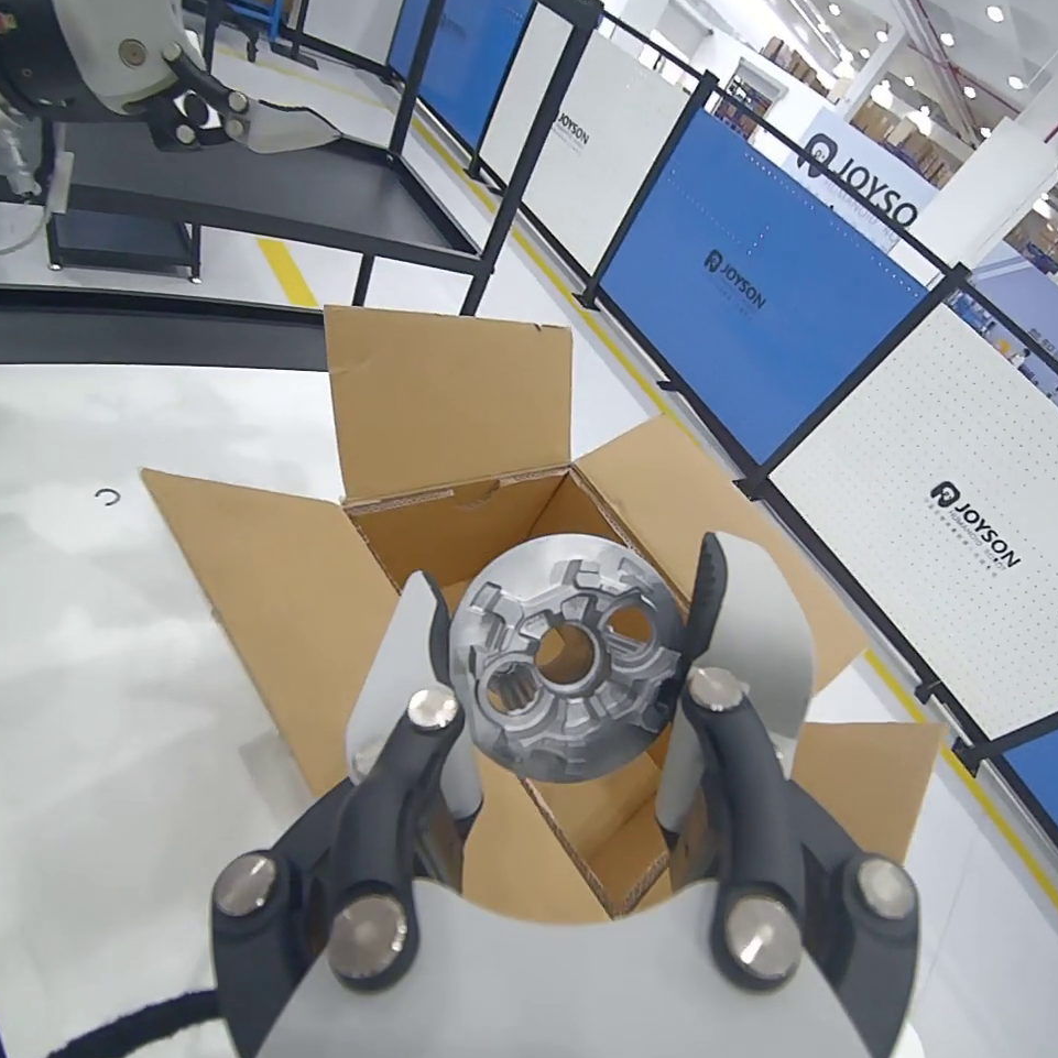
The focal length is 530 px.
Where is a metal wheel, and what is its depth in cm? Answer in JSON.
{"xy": [545, 689], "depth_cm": 11.3}
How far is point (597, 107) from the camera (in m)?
2.57
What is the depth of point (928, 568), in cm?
203.4
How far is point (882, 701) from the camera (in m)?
1.93
